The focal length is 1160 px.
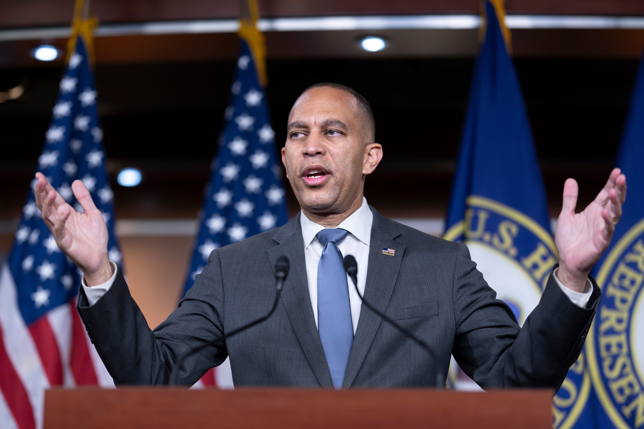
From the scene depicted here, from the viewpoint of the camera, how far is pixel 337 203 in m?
3.58

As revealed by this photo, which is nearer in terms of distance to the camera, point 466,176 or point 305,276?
point 305,276

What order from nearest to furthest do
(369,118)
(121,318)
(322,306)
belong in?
(121,318)
(322,306)
(369,118)

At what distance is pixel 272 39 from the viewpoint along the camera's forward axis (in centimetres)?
732

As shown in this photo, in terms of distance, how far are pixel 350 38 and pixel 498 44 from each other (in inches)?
42.3

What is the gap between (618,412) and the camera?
5.84 m

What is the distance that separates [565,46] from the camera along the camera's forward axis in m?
7.21

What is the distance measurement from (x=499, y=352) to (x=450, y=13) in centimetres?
430

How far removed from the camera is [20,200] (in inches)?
403

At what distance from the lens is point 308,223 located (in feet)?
11.9

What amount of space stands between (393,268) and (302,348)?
0.42 meters

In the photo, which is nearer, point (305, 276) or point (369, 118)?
point (305, 276)

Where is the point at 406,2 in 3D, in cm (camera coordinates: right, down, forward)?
(51, -127, 697)

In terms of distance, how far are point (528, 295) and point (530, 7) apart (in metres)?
1.90

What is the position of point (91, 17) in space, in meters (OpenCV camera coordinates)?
(-1.39, -1.18, 6.97)

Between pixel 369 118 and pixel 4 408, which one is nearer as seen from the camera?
pixel 369 118

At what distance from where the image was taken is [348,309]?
3131 millimetres

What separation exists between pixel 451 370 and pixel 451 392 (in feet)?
14.2

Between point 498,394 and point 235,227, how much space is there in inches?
194

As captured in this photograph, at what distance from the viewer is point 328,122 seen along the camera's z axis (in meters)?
3.64

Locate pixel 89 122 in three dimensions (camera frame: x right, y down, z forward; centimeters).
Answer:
(-139, -55, 696)

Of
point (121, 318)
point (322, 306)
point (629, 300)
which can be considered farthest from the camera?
point (629, 300)

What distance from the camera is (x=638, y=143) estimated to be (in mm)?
6164
